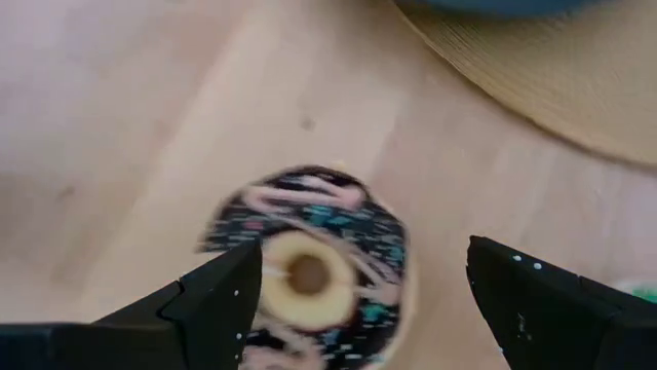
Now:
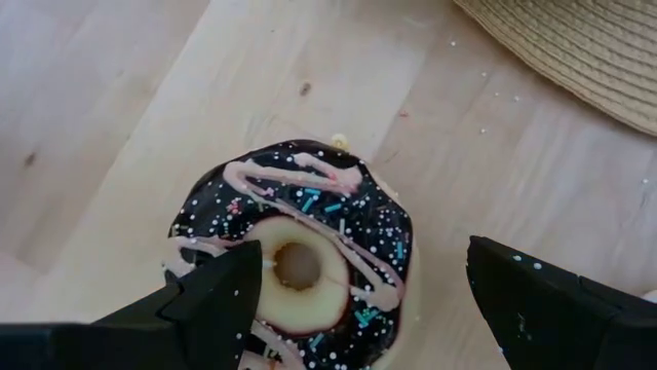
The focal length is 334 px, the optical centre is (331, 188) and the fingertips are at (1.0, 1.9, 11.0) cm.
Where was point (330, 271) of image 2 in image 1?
[337, 274]
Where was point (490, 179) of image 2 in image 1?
[471, 193]
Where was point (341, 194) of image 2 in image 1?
[344, 209]
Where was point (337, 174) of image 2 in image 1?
[339, 192]
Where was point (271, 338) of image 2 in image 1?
[290, 338]
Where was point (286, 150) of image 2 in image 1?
[295, 174]
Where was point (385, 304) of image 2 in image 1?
[386, 300]
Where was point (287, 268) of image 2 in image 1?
[302, 274]
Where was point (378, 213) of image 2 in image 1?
[377, 222]
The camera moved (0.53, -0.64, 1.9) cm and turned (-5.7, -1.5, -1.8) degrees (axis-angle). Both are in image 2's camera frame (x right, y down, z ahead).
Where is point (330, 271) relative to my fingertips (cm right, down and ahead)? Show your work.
In image 1: (337, 274)
Lens distortion: small
Without the rotation = (337, 274) rotated by (5.7, 1.5, 1.8) degrees = (343, 240)
Shift in y = 240 - 271 = -31 px
Pixels from centre = 240 - 188 = 52 px
Depth = (focal length * move down - pixels from centre * move ahead) / shift = (334 * (-0.64) - 52 * 1.9) / (-31) = (-213.76 - 98.8) / (-31) = -312.56 / (-31) = 10.1 cm
Right of the camera = (x - centre x) * depth / focal length = (330 - 331) * 10.1 / 334 = 0.0 cm
Down from the camera = (y - centre y) * depth / focal length = (271 - 188) * 10.1 / 334 = 2.5 cm
Offset = (right, down, depth) - fingertips = (0.0, 2.5, 10.1) - (1.0, 1.9, 11.0) = (-1.0, 0.6, -0.9) cm
Between the fingers? yes
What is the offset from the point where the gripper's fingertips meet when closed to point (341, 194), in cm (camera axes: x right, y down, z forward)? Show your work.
In image 1: (344, 209)
Lens distortion: small
Without the rotation = (344, 209) rotated by (5.7, 1.5, 1.8) degrees = (353, 176)
Shift in y = 176 - 194 = -18 px
Pixels from centre = 176 - 188 = -12 px
Depth = (focal length * move down - pixels from centre * move ahead) / shift = (334 * (-0.64) - (-12) * 1.9) / (-18) = (-213.76 - (-22.8)) / (-18) = -190.96 / (-18) = 10.6 cm
Right of the camera = (x - centre x) * depth / focal length = (341 - 331) * 10.6 / 334 = 0.3 cm
Down from the camera = (y - centre y) * depth / focal length = (194 - 188) * 10.6 / 334 = 0.2 cm
Offset = (right, down, depth) - fingertips = (0.3, 0.2, 10.6) - (1.0, 1.9, 11.0) = (-0.7, -1.7, -0.4) cm
Between the fingers? maybe
